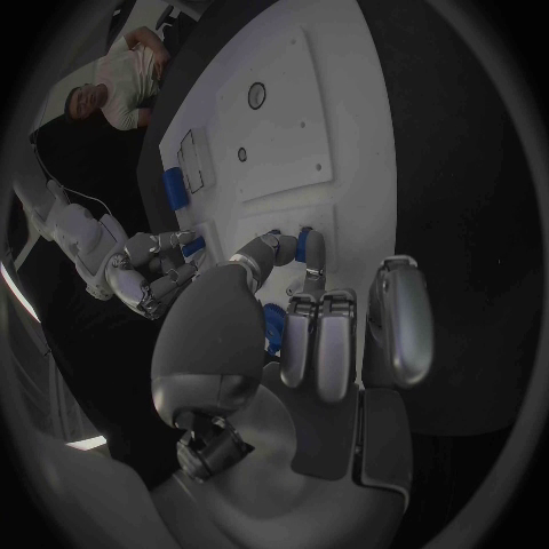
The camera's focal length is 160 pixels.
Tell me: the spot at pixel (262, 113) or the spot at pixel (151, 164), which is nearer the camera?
spot at pixel (262, 113)
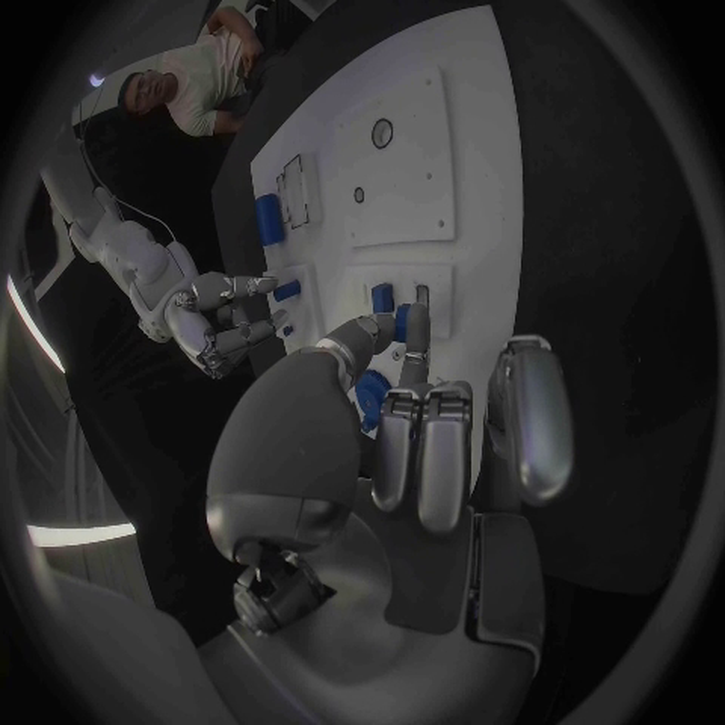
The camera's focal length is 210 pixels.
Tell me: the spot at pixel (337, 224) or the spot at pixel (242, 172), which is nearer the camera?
spot at pixel (337, 224)
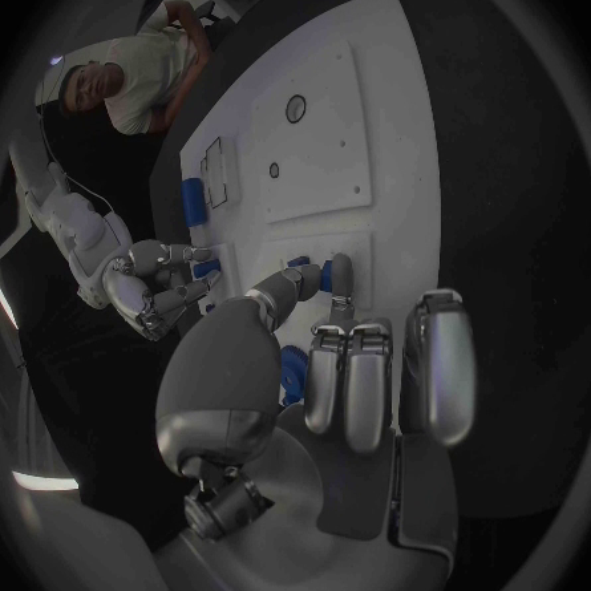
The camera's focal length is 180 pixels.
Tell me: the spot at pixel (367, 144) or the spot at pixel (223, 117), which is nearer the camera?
spot at pixel (367, 144)
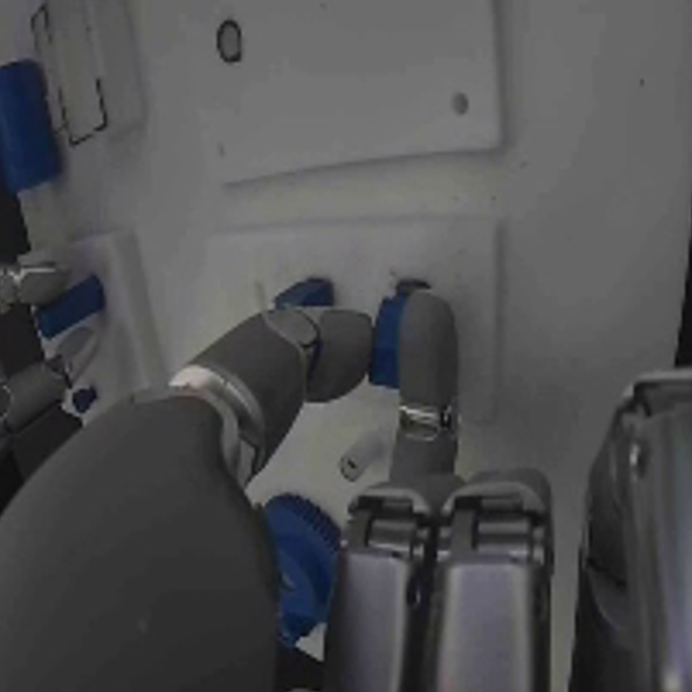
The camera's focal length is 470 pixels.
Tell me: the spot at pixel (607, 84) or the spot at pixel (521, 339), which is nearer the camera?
spot at pixel (607, 84)
